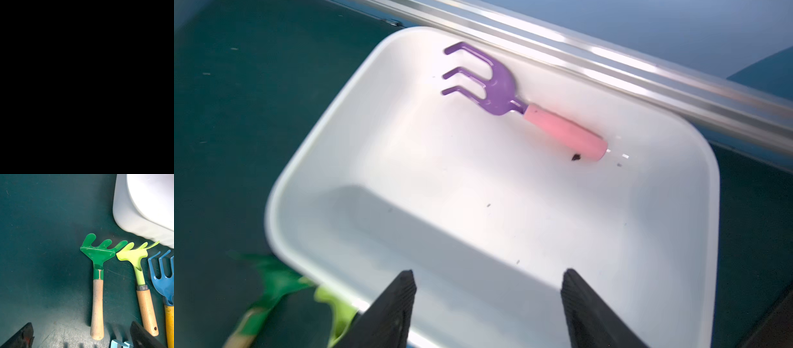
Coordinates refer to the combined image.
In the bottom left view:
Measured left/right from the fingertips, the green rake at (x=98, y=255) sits 3 cm right.
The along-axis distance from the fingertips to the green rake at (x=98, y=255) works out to 11 cm.
